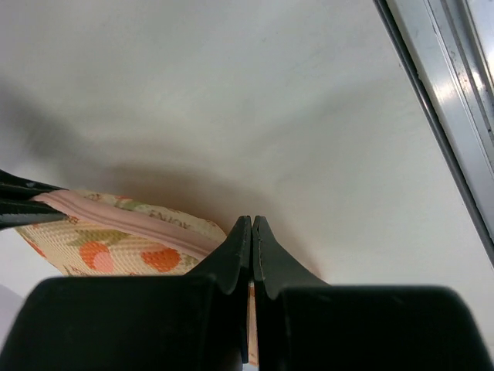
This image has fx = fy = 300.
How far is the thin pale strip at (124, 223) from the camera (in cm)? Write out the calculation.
True span ≈ 1.2 cm
Endpoints: (122, 231), (129, 211)
Span in the image = sqrt((129 - 122)^2 + (231 - 211)^2) = 21 px
Distance = focal length * true span / span in the image = 300 * 1.2 / 21 = 17.1 cm
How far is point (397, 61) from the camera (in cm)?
11.8
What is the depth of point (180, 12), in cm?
12.9
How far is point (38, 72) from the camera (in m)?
0.173
